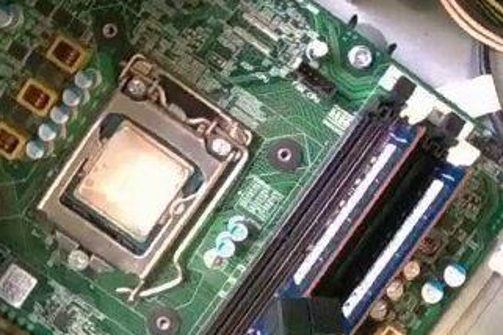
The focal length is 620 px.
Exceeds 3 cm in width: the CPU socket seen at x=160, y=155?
Yes
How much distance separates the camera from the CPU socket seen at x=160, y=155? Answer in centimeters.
About 21.4 cm
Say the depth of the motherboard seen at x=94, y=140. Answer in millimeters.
About 215 mm
